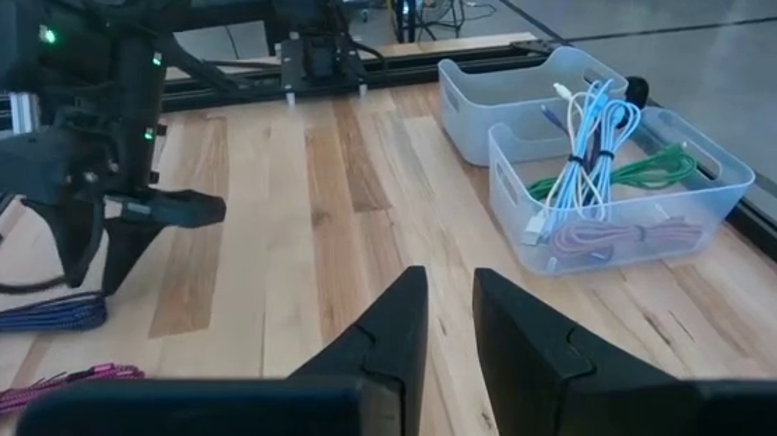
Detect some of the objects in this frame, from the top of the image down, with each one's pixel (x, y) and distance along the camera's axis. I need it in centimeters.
- translucent plastic bin: [471, 104]; 46.9 cm
- green cable bundle: [674, 164]; 42.2 cm
- translucent plastic bin: [682, 218]; 37.1 cm
- pink braided cable: [580, 238]; 36.9 cm

